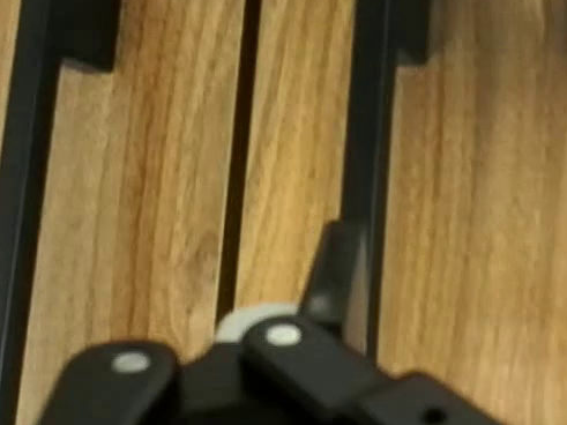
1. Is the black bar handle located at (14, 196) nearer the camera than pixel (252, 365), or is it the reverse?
Pixel (252, 365).
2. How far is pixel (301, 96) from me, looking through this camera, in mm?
270 millimeters.
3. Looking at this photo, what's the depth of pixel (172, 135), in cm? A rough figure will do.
29 centimeters.
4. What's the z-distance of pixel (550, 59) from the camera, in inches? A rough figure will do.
9 inches.
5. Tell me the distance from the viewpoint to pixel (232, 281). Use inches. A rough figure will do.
11 inches.
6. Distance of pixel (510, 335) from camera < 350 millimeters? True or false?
True.
